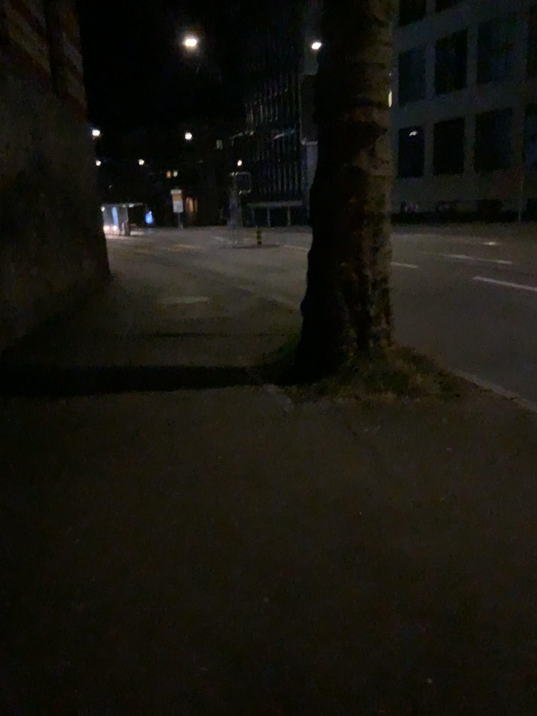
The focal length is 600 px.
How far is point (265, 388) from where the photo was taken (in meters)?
4.84

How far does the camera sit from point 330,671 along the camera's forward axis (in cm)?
197

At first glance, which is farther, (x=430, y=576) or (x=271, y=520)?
(x=271, y=520)

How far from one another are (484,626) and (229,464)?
172cm

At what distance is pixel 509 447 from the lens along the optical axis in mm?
3752

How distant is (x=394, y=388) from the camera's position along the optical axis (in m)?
4.59

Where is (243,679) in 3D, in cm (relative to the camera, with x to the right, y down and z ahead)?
(-8, 107, 194)

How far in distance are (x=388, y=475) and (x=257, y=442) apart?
2.93ft

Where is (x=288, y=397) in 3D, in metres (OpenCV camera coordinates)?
(0.16, 0.36, 4.61)

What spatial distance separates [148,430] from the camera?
4039 mm

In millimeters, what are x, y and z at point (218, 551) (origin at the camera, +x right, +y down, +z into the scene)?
(-219, 894, 2664)

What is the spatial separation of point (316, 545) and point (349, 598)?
15.6 inches

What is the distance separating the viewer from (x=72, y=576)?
8.17 ft

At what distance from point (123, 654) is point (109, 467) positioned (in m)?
1.56

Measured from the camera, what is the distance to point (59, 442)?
3908mm

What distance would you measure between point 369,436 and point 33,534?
207 centimetres

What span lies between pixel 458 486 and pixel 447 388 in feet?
5.13

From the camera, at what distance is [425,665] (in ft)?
6.54

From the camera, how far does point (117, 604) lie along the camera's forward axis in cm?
231
